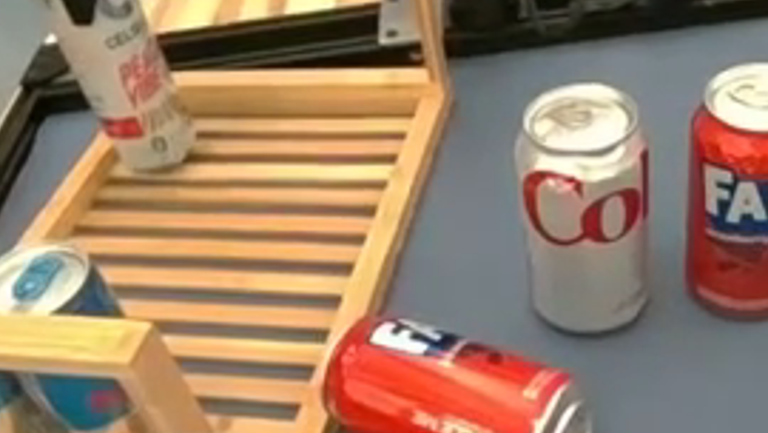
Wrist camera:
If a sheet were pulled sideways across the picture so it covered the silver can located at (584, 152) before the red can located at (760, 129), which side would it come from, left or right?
left
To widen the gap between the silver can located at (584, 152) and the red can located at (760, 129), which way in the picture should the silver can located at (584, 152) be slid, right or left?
left
